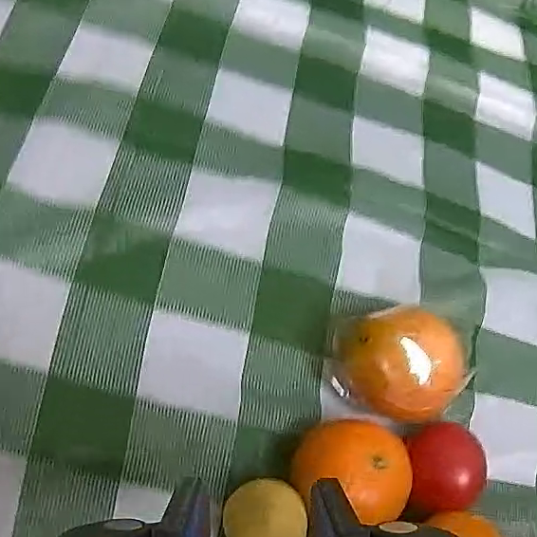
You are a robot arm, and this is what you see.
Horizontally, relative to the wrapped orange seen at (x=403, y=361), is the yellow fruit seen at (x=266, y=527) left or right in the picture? left
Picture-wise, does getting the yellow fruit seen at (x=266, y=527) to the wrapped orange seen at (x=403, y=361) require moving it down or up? up
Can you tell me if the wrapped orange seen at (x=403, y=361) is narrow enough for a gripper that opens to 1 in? no
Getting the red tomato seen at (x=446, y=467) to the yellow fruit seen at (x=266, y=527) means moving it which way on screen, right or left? left
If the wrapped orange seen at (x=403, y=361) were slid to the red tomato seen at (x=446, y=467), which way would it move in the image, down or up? down
